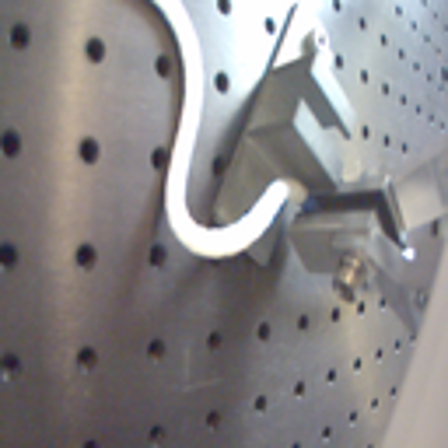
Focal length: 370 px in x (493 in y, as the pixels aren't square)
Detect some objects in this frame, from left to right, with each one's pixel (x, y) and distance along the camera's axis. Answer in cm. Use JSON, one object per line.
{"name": "white cable", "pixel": [218, 243], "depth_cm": 12.0}
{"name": "gray metal bracket", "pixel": [288, 131], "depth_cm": 12.5}
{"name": "metal screw", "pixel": [316, 40], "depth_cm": 15.9}
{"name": "metal screw", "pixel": [351, 271], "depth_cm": 10.4}

